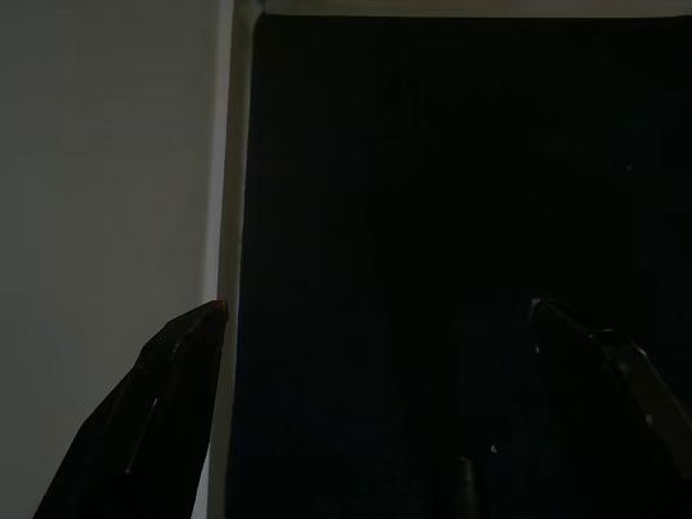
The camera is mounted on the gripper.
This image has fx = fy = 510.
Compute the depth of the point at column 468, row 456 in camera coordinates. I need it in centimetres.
65.6 cm.
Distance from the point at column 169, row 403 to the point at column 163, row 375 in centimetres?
0.5 cm.
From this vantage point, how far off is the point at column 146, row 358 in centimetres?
8.5 cm.
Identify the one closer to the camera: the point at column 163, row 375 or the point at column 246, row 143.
The point at column 163, row 375.
